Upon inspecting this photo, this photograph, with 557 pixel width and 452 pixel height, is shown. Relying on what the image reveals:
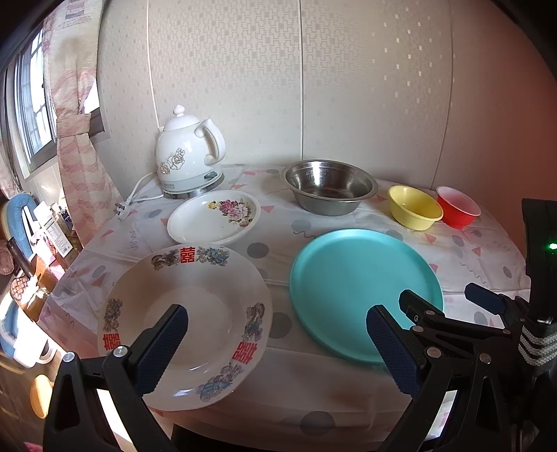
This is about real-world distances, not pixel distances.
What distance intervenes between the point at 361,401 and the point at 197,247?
0.250 meters

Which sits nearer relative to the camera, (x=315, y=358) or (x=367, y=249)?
(x=315, y=358)

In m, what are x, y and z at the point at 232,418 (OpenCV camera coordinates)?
(-0.039, 0.152, 0.136)

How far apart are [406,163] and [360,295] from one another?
1.434 feet

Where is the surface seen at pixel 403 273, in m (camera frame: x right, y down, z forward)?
(0.173, 0.041, 0.254)

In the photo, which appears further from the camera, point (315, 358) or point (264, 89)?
point (264, 89)

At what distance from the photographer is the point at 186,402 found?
0.122 meters

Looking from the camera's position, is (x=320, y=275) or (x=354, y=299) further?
(x=320, y=275)

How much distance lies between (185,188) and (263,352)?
37.3 cm

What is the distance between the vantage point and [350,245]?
11.73 inches

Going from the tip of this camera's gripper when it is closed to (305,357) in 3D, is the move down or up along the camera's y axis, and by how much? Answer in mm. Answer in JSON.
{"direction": "down", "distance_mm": 75}

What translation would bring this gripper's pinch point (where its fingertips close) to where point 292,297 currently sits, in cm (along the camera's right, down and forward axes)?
(1.6, 2.4, 9.5)

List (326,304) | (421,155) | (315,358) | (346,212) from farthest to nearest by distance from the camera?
(421,155)
(346,212)
(326,304)
(315,358)

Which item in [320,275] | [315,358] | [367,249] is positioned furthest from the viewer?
[367,249]

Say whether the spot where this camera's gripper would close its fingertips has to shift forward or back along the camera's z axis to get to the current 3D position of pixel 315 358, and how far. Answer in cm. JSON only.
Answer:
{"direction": "forward", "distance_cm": 5.0}

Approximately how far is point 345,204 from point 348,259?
94 millimetres

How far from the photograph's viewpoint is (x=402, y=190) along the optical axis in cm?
36.3

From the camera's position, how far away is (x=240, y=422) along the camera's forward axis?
13.3 centimetres

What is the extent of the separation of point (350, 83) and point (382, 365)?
20.67 inches

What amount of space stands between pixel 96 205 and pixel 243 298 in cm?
50.9

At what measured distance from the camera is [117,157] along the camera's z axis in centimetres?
53.2

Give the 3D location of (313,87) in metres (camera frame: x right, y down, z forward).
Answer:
(0.081, -0.352, 0.386)

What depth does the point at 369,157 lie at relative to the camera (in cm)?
47.9

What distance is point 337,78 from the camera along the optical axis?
0.360m

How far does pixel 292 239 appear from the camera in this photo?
315mm

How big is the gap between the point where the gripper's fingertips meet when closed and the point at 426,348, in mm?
91

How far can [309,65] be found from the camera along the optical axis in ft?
1.146
